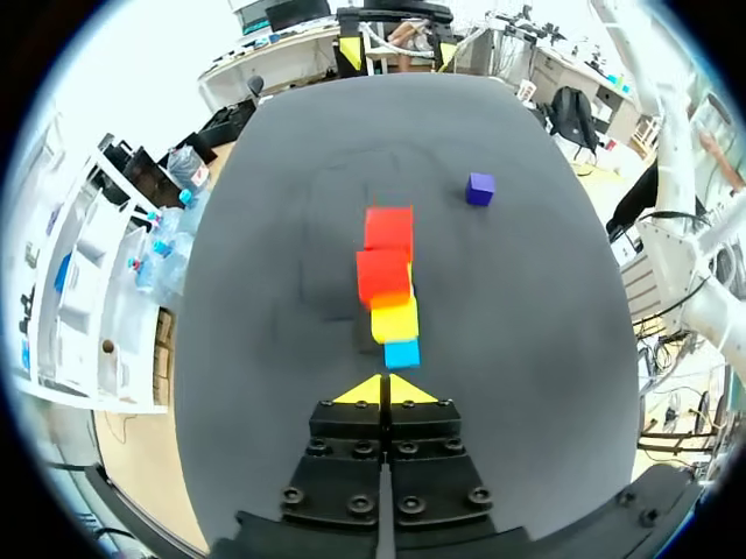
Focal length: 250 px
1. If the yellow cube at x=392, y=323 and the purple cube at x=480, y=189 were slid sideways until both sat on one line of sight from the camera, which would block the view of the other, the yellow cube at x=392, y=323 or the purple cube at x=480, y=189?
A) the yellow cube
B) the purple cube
A
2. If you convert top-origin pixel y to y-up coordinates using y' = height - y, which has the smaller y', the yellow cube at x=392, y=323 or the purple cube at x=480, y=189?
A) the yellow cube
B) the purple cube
A
